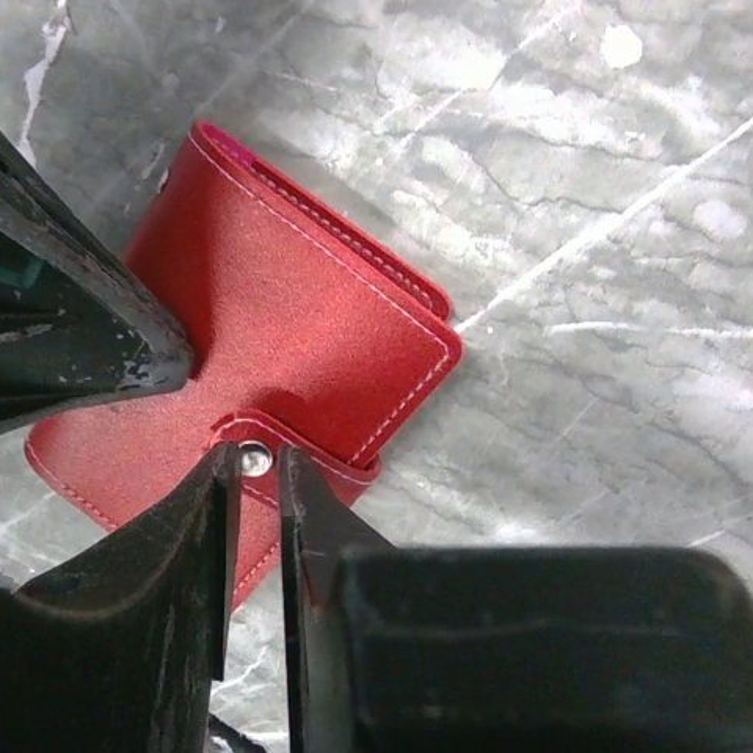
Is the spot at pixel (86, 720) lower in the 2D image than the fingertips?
yes

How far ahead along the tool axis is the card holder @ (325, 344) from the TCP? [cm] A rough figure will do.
2 centimeters

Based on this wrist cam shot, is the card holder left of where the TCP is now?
no

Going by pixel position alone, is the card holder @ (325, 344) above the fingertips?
yes

